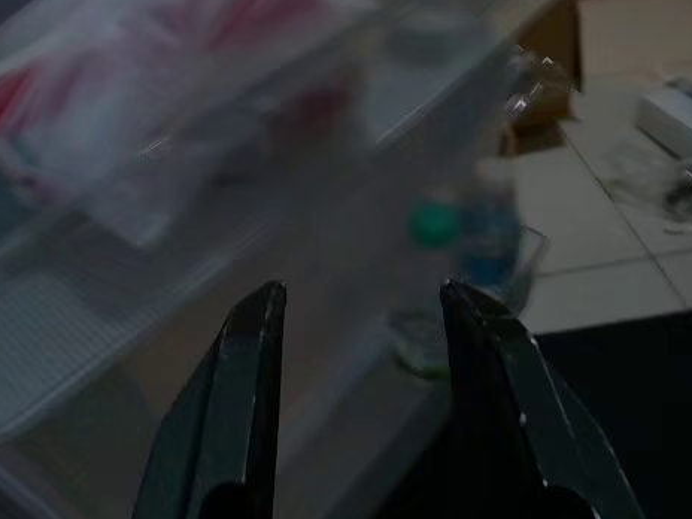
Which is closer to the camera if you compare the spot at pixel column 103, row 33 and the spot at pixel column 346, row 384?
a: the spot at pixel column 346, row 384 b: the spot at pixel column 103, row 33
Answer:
b
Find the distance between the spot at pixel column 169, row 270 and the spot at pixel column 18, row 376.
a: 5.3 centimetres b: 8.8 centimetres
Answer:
a
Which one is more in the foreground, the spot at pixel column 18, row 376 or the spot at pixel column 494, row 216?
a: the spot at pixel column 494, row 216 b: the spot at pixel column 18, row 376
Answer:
b
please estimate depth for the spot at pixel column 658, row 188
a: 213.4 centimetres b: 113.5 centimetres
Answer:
b
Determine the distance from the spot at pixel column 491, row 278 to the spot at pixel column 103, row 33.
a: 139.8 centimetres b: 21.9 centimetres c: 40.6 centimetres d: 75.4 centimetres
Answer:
c
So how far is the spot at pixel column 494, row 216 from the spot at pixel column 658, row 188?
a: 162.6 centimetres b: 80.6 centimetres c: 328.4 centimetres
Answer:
b
